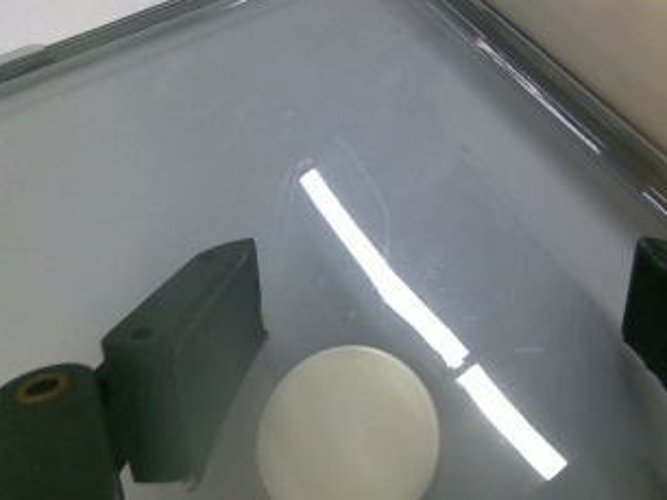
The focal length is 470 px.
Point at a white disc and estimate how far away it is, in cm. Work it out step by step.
Pixel: (347, 435)
Opposite edges: (260, 422), (437, 422)
Size in pixels = 437 − 260 = 177 px
True size ≈ 3.6 cm
Depth = focal length × true size / size in pixels = 470 × 3.6 / 177 = 9.6 cm
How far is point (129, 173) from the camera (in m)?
0.130
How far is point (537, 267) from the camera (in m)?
0.115
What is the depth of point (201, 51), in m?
0.153
